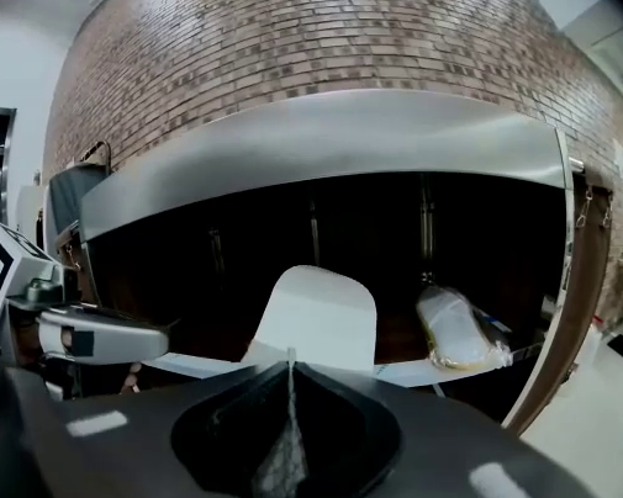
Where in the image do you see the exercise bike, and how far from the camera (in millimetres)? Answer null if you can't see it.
null
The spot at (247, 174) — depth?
Roughly 160mm.
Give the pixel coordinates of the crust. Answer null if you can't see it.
null
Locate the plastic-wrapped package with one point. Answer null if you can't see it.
(455, 328)
